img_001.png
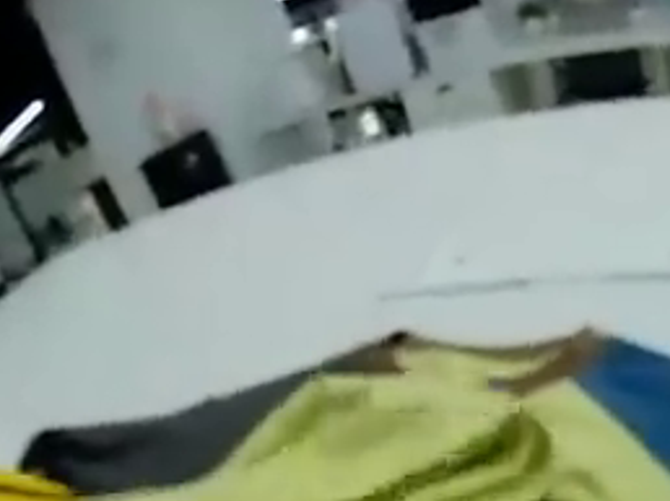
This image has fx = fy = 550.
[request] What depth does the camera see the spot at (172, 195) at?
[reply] about 276 cm
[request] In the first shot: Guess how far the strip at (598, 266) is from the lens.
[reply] about 36 cm
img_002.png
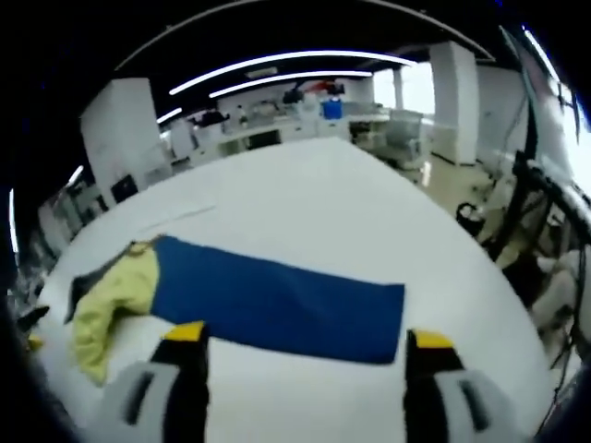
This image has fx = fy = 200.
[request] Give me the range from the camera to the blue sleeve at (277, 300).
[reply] about 20 cm
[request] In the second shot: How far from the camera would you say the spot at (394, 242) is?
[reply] about 25 cm
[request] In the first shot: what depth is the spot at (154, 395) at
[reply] about 44 cm
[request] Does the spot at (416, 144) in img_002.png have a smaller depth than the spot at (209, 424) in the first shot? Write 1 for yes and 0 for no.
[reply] 0
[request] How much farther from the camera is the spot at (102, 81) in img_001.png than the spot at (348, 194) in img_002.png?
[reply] 254 cm
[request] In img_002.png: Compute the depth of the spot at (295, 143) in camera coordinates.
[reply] about 87 cm
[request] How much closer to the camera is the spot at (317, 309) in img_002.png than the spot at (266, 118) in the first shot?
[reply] 282 cm
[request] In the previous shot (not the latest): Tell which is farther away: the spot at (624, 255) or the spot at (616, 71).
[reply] the spot at (616, 71)
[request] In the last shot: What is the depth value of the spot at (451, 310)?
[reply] about 15 cm
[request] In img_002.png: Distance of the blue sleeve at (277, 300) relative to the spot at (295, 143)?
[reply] about 86 cm
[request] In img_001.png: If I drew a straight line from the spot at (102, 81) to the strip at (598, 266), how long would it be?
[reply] about 316 cm
